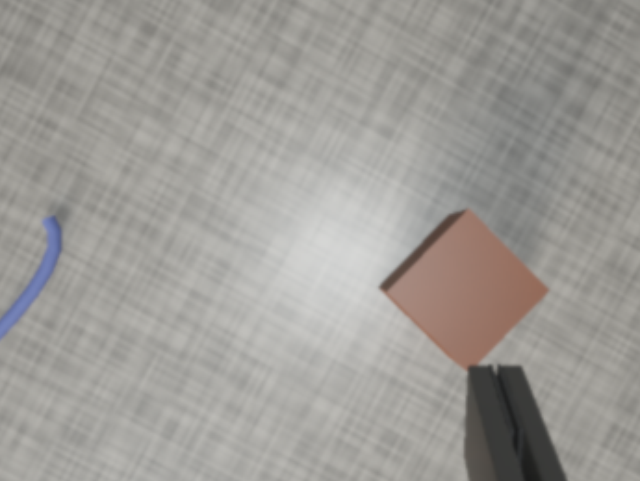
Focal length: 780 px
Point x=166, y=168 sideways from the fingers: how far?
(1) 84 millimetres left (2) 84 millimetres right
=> 1
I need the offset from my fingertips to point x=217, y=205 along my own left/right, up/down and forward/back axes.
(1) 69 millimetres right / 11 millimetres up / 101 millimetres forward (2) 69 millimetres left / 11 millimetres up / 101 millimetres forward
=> 2
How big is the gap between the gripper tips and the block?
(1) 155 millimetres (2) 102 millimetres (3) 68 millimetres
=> 3
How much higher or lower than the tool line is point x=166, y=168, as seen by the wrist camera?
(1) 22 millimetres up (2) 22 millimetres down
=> 1
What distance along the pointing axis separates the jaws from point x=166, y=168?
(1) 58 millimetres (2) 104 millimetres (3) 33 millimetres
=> 2
